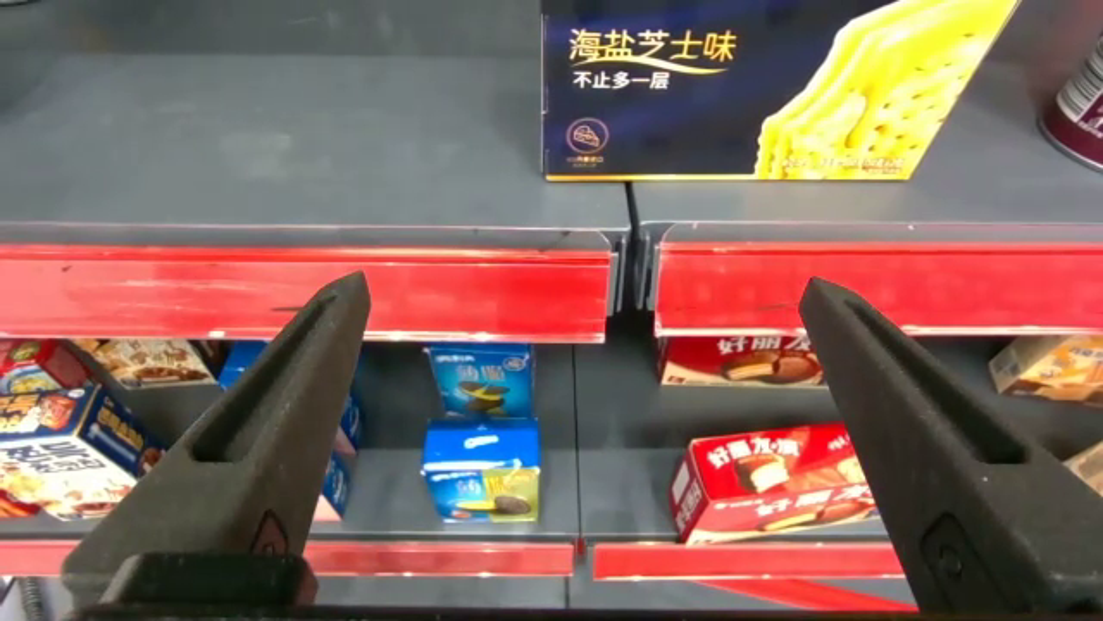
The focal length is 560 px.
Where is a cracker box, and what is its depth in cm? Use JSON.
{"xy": [707, 88], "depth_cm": 21.6}
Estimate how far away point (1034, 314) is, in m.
0.241
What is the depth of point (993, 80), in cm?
29.5
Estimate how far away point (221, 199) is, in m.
0.242
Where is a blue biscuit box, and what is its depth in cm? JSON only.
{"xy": [479, 370], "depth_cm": 53.0}
